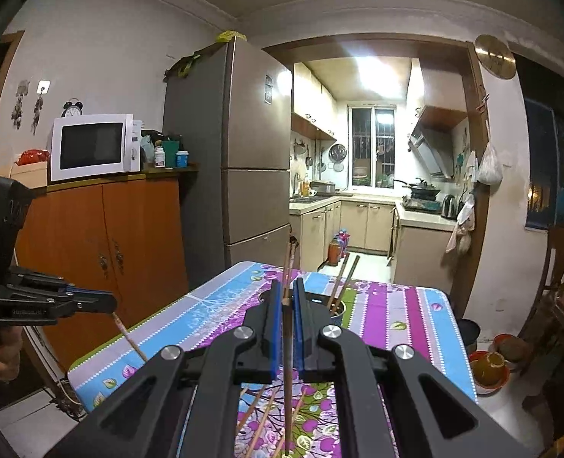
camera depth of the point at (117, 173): 73.6 centimetres
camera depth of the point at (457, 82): 110.5 centimetres
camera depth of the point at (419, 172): 293.1 centimetres
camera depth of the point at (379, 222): 300.5 centimetres
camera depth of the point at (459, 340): 39.6 centimetres
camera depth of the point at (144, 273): 92.2 centimetres
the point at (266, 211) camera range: 129.2 centimetres
